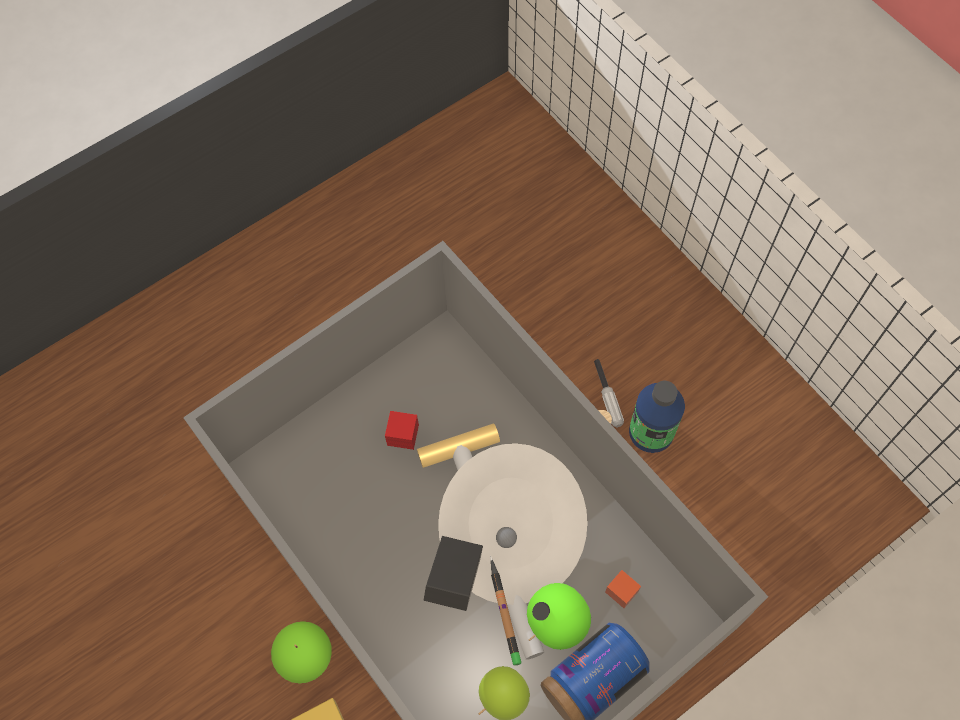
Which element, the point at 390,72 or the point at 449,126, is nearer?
the point at 390,72

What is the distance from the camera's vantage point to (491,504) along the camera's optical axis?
1370mm

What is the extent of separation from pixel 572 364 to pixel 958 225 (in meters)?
1.24

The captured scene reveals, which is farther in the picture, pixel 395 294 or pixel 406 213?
pixel 406 213

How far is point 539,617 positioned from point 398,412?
345mm

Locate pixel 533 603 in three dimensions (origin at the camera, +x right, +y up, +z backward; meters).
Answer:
(0.065, -0.297, -1.315)

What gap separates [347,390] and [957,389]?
0.78 m

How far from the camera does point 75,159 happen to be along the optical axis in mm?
1329

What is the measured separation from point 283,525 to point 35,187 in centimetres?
52.6

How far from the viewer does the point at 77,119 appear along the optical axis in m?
2.49

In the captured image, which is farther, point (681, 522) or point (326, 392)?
point (326, 392)

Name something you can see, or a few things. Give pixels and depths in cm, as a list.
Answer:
- plate [522, 506]: 138.4 cm

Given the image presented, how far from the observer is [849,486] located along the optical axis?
1443 millimetres

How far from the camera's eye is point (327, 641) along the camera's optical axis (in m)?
1.32

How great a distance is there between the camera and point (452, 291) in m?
1.48

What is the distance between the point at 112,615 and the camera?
1.39m

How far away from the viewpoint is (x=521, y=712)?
128.8 centimetres

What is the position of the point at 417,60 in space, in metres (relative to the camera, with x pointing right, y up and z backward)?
(-0.092, 0.439, -1.582)
